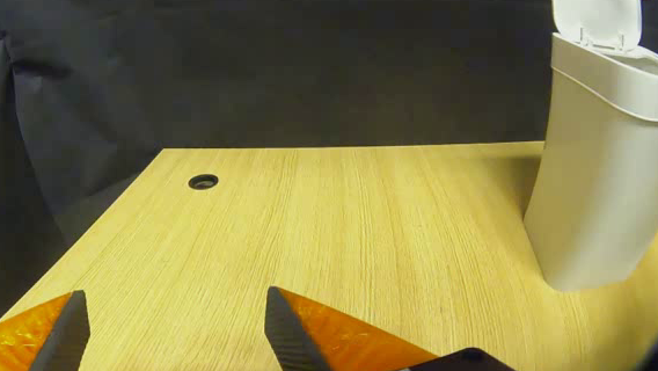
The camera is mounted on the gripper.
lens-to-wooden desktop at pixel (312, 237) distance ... 0.501m
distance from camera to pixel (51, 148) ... 0.600m
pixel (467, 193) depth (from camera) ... 0.591m
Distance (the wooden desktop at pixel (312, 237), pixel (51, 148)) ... 0.569m
